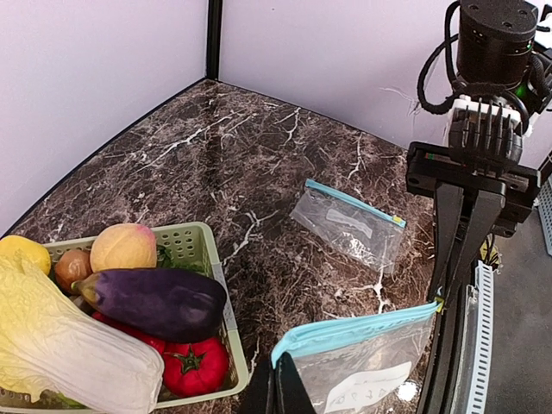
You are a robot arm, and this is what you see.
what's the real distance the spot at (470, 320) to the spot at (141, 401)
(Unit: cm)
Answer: 48.2
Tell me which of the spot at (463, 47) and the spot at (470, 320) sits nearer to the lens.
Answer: spot at (463, 47)
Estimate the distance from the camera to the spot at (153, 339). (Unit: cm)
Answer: 25.0
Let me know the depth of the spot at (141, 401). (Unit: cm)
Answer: 17.7
